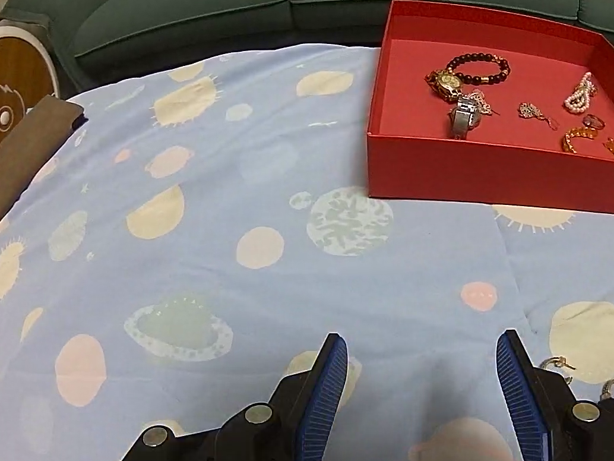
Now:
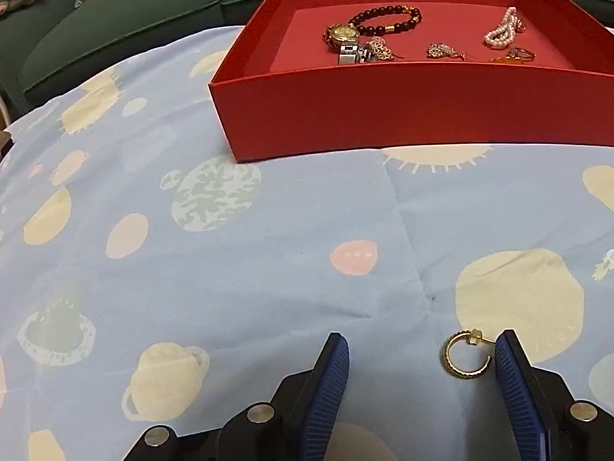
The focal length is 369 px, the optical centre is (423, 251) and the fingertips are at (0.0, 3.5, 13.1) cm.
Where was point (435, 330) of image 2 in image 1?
[535, 355]
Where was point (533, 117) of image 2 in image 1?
[609, 196]
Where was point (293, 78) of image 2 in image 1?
[433, 144]
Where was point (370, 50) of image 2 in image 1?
[474, 104]
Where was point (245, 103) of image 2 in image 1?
[388, 154]
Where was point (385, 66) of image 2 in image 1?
[505, 148]
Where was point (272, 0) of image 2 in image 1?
[387, 41]
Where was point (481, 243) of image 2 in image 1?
[567, 294]
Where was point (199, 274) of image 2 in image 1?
[345, 294]
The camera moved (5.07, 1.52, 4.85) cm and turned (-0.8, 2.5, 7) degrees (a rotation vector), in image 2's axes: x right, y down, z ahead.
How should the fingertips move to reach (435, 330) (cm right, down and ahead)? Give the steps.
Same point in image 1: (535, 355)
Lens distortion: too large to triangulate
Depth ~ 13.1 cm
Right of the camera = (x - centre x) * depth / focal length = (435 - 423) * 13.1 / 369 = 0.4 cm
Down from the camera = (y - centre y) * depth / focal length = (330 - 251) * 13.1 / 369 = 2.8 cm
From the fingertips = (right, down, depth) - fingertips = (0.4, 2.8, 13.1) - (0.0, 3.5, 13.1) = (0.4, -0.7, 0.0) cm
Between the fingers? yes
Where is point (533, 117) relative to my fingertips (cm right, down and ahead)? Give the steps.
Same point in image 1: (609, 196)
Lens distortion: noticeable, but triangulation still works here
With the camera's turn undone = (609, 196) rotated by (0.8, -2.5, -7) degrees = (582, 171)
Parallax in y = 171 - 117 = 54 px
Pixels from centre = 171 - 251 = -80 px
Depth = (focal length * move down - pixels from centre * move ahead) / parallax = (369 * 1.52 - (-80) * 4.85) / 54 = (560.88 - (-388)) / 54 = 948.88 / 54 = 17.6 cm
Right of the camera ~ 5.7 cm
Down from the camera ~ -6.9 cm
From the fingertips = (right, down, depth) - fingertips = (5.7, -6.9, 17.6) - (0.0, 3.5, 13.1) = (5.7, -10.4, 4.5) cm
Between the fingers? no
